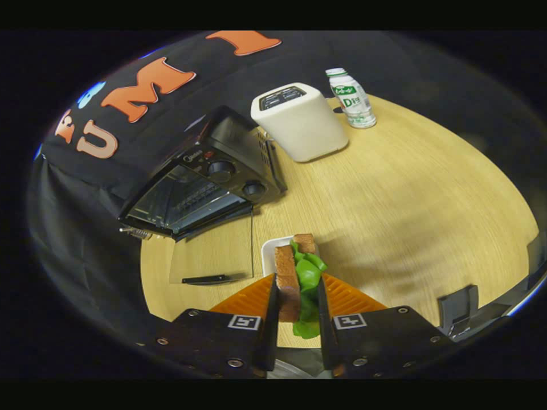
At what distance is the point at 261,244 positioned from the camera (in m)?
0.318

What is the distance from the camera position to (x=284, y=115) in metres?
0.259

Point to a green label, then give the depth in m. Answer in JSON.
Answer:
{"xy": [352, 101], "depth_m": 0.281}

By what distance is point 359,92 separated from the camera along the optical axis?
26.4cm

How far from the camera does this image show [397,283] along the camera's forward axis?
0.176m

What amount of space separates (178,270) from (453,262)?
22.81 inches

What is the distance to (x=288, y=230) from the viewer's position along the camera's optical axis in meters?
0.301

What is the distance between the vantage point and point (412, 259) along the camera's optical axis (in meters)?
0.179

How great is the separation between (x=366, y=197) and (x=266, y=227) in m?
0.178

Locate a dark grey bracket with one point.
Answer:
(458, 307)

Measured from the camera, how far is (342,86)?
0.259 m

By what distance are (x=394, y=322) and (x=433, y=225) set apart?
0.680 ft

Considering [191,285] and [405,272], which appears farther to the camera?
[191,285]

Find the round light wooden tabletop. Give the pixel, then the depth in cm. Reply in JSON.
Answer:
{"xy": [412, 188], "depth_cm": 22.0}

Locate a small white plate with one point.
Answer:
(270, 253)

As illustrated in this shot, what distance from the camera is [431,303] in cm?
13.5

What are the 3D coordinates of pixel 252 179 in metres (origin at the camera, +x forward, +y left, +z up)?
(0.282, 0.033, 0.045)

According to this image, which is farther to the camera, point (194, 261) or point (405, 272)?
point (194, 261)

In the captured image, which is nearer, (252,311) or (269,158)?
(252,311)

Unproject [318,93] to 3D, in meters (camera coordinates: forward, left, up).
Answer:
(0.231, -0.061, 0.197)

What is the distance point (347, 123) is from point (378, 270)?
341 mm
